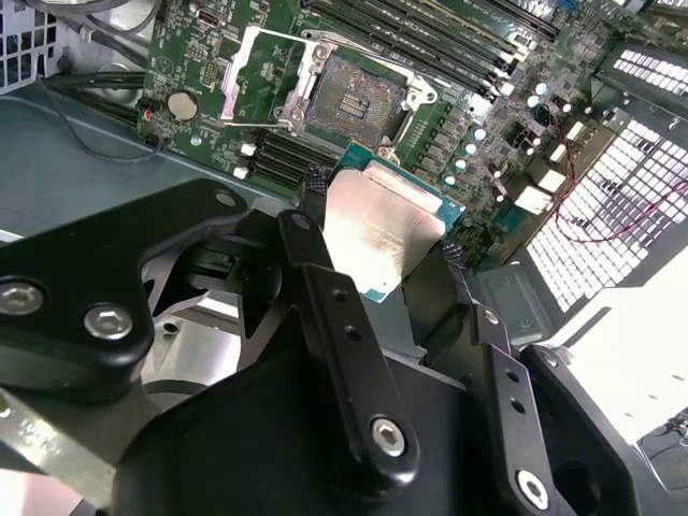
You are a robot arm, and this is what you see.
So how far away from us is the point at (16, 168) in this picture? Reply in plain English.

The point at (16, 168) is at a depth of 9.7 inches.

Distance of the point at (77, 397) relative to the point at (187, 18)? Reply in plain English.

Taking depth into account, the point at (187, 18) and the point at (77, 397) are 11.3 inches apart.

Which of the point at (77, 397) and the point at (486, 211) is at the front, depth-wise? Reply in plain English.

Of the point at (77, 397) and the point at (486, 211), the camera is closer to the point at (77, 397).

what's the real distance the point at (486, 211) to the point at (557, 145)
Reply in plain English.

The vector from the point at (486, 211) to the point at (557, 145) has a length of 2.9 inches.

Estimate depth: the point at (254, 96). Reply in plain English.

The picture puts the point at (254, 96) at a depth of 12.0 inches.

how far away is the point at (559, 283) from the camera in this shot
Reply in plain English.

The picture puts the point at (559, 283) at a depth of 11.2 inches.

